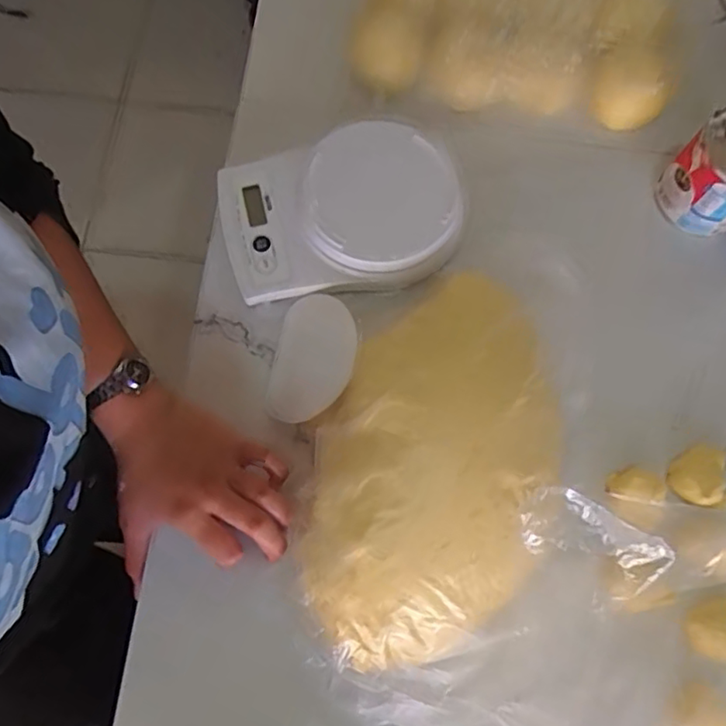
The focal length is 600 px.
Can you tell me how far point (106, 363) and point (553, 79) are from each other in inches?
16.29

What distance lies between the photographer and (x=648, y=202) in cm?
51.3

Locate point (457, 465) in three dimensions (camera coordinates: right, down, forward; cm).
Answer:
(6.1, 6.6, 39.0)

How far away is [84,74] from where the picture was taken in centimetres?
166.5

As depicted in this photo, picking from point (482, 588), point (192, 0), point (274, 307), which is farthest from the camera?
point (192, 0)

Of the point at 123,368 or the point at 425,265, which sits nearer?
the point at 123,368

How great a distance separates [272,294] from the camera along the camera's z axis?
467 millimetres

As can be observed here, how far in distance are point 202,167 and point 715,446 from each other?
56.97 inches

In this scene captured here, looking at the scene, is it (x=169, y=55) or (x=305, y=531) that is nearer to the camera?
(x=305, y=531)

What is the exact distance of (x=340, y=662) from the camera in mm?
385

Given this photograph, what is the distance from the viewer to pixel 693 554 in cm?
40.4

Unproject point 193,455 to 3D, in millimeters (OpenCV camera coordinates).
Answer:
(-120, 66, 429)

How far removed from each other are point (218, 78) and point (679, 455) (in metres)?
1.474

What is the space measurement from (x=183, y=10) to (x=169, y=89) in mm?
203

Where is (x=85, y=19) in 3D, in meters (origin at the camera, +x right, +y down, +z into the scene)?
(-0.762, -0.943, 1.658)

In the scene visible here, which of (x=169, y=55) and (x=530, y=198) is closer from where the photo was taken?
(x=530, y=198)

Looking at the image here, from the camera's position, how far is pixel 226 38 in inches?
59.85

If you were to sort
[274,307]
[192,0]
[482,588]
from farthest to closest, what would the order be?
[192,0] → [274,307] → [482,588]

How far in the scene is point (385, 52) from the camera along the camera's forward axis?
1.675 feet

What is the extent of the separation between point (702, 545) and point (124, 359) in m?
0.412

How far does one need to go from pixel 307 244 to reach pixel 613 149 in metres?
0.283

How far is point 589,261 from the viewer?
49.3cm

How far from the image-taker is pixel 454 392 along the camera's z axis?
0.399m
